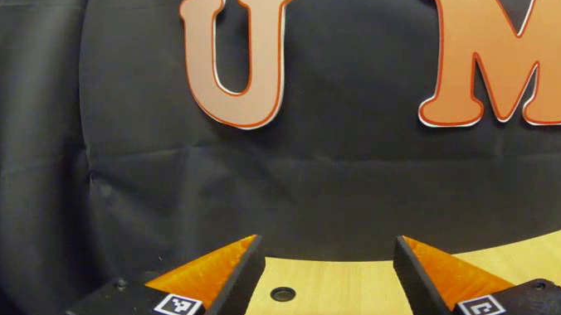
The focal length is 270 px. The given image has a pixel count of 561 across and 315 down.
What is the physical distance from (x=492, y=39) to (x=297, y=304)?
68.1 cm

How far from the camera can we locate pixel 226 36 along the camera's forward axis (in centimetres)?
43.9

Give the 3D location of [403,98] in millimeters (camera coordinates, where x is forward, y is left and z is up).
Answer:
(380, -195, 106)

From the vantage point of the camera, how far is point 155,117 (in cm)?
53.3

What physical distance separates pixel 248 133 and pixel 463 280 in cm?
45.9

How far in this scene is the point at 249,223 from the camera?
625 mm

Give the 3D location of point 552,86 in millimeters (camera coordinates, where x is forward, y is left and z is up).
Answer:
(264, -470, 127)

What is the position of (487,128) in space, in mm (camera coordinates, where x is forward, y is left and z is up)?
(355, -354, 49)

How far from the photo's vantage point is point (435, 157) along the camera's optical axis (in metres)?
0.41

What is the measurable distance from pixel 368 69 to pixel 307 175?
0.25 m

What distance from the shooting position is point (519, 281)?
358mm

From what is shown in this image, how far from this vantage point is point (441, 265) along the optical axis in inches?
3.89

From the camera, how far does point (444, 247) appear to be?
1.704 ft

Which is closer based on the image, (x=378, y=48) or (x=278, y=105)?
(x=378, y=48)

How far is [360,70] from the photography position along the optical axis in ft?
1.25

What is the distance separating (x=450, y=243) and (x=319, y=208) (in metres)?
0.34

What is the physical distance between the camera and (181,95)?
510 millimetres

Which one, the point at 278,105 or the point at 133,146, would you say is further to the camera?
the point at 133,146

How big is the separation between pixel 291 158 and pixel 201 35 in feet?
1.05

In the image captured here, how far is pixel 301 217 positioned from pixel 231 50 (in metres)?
0.41

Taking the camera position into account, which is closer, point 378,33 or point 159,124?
point 378,33
